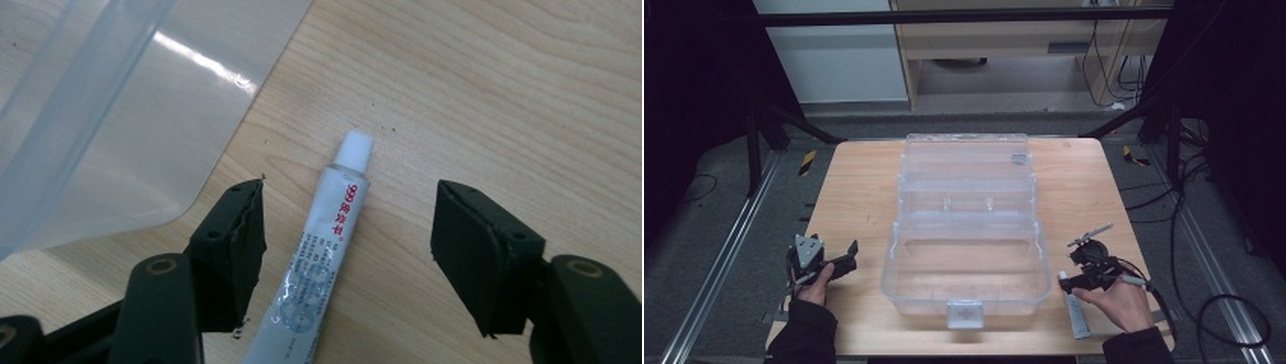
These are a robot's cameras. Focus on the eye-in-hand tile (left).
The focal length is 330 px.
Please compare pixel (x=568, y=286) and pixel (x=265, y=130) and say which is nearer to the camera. pixel (x=568, y=286)
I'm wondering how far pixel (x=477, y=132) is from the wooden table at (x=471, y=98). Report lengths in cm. 1.6 cm
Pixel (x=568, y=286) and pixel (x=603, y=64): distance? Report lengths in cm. 15.2 cm
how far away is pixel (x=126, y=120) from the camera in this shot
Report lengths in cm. 15.9 cm
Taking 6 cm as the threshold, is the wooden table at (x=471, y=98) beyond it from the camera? yep
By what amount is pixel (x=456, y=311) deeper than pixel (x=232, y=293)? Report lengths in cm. 7.9 cm
